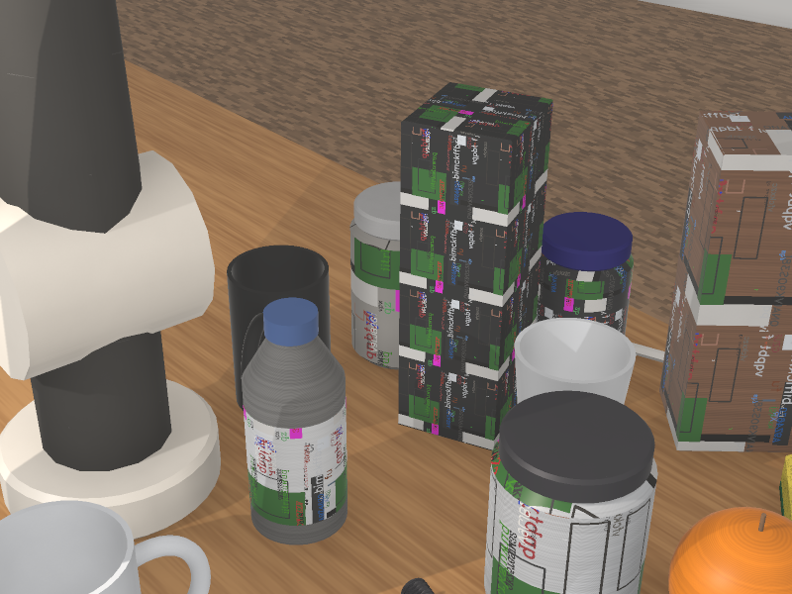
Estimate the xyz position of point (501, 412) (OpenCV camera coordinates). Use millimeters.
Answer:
(68, 75, 775)

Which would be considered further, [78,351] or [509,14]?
[509,14]

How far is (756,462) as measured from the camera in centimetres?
77.1

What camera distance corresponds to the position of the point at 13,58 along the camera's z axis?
583mm

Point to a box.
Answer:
(468,255)

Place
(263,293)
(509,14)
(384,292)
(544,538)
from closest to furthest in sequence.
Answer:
(544,538)
(263,293)
(384,292)
(509,14)

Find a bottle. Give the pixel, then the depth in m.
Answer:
(295, 429), 0.658 m

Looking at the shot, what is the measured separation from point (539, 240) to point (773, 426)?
19.3 centimetres

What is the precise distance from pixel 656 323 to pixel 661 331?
11mm

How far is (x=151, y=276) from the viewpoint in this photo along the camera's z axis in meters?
0.649

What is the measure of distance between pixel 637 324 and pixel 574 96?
251.4 cm

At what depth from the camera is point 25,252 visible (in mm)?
611

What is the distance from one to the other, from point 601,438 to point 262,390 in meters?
0.185

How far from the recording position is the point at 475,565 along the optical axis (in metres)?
0.688

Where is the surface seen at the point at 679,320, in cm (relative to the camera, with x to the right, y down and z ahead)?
(18.4, 1.5, 77.8)

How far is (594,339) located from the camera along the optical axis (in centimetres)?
72.2

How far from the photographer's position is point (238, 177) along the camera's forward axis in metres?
1.139

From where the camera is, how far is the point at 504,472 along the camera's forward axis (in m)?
0.610

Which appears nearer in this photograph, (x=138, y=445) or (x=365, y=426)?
(x=138, y=445)
